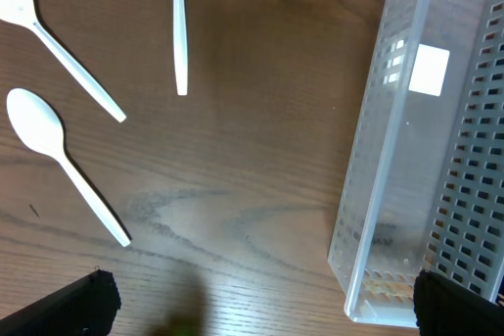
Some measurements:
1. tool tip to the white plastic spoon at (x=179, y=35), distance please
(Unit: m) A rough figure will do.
The white plastic spoon at (x=179, y=35) is 0.26 m away.
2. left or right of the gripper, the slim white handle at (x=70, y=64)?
Hmm, left.
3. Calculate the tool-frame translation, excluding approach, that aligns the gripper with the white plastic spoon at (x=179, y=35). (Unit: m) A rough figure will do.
Aligning the claw with the white plastic spoon at (x=179, y=35) in the gripper's own frame takes 0.07 m to the left and 0.06 m up.
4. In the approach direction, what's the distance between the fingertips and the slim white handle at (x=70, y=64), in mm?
219 mm from the fingertips.
